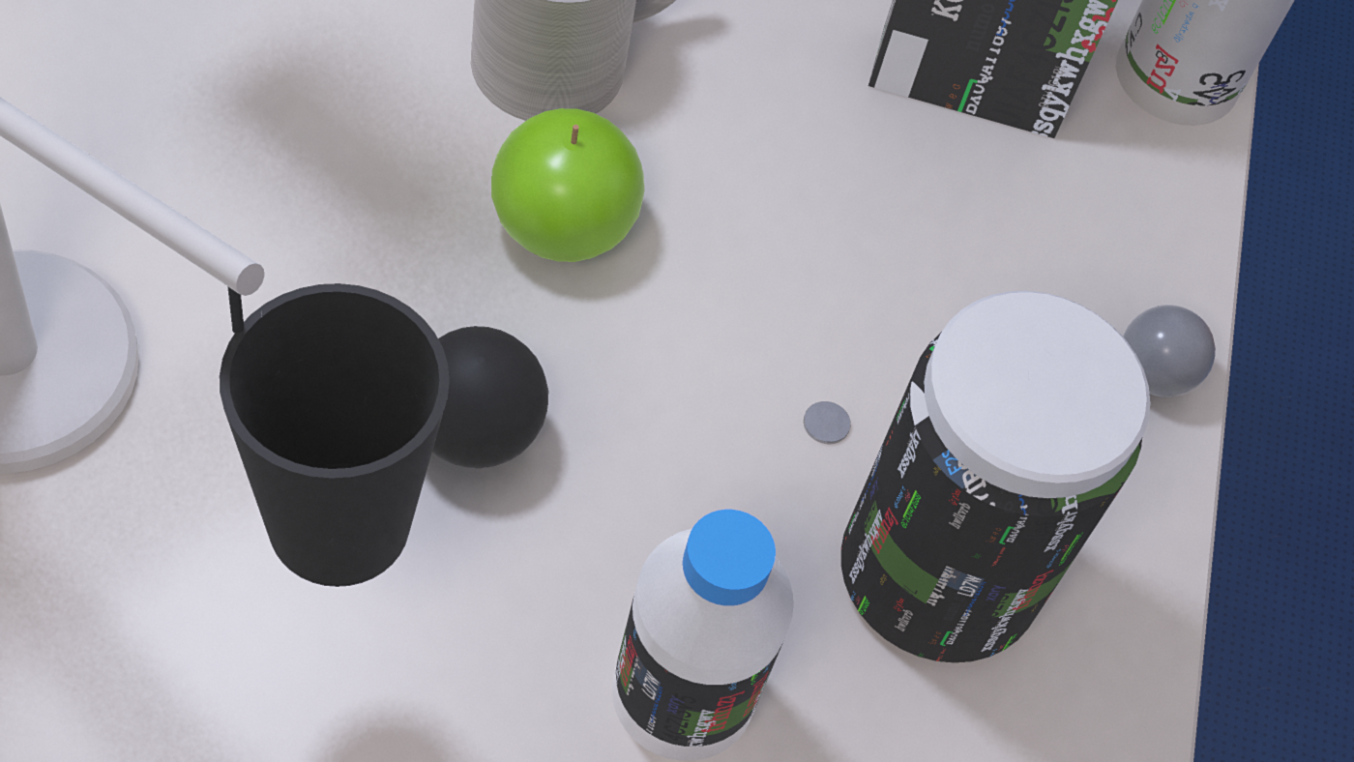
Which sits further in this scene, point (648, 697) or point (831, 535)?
point (831, 535)

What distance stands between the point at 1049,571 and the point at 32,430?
15.55 inches

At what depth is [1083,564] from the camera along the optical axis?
0.843 meters

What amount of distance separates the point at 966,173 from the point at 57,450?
0.421 metres

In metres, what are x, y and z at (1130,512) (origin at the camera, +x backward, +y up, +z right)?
(-0.858, -0.056, 0.191)

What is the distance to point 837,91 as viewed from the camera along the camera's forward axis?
3.140 ft

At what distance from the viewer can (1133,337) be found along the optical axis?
87.1 cm

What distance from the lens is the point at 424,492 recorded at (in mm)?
821

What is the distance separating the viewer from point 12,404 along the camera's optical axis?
31.59 inches

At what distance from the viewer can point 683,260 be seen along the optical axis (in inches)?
35.28

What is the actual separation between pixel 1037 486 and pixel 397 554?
0.216 meters

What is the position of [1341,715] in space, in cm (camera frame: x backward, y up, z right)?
(-181.5, -29.7, 59.1)

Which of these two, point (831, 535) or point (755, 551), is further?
point (831, 535)

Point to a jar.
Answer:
(993, 474)

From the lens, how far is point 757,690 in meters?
0.741

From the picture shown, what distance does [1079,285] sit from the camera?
91.6 centimetres

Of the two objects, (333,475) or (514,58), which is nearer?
(333,475)

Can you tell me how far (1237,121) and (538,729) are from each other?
18.09 inches
